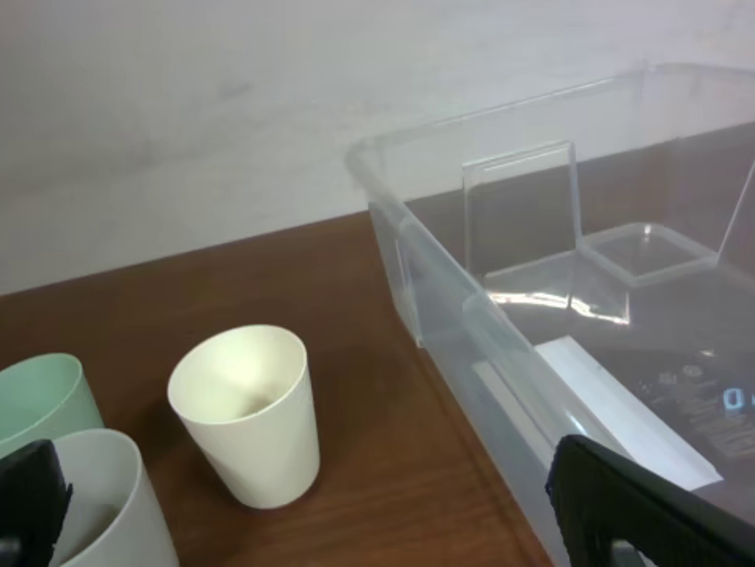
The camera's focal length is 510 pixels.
(1) Tell me the sideways offset of the mint cup @ (30, 403) relative to the end effector. (in centimetres) Just the number. Positive means right.
Solution: -18.2
(2) What's the remaining forward stroke to the mint cup @ (30, 403)? (in centimetres) Just the number.
Solution: 19.0
